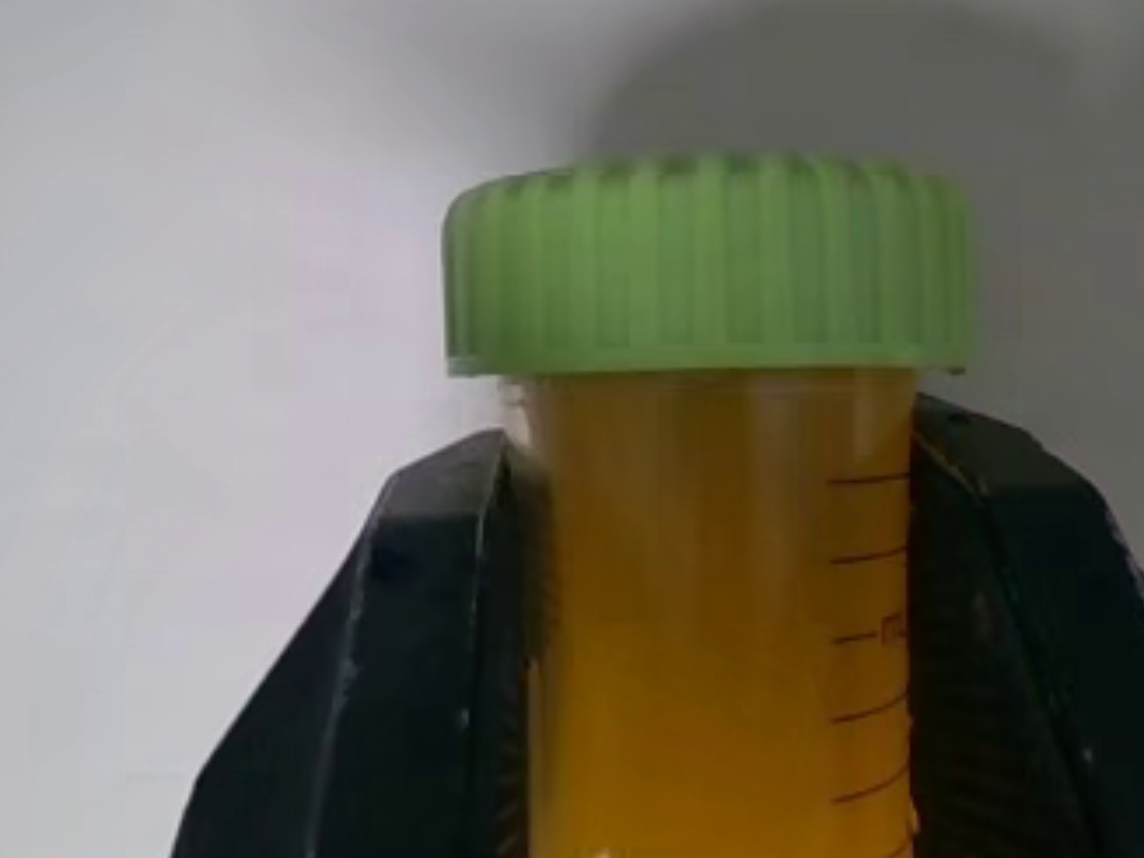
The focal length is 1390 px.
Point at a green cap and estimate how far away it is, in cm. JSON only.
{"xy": [711, 271], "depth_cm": 7.8}
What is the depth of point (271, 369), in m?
0.119
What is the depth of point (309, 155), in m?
0.118
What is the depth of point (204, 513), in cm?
12.1
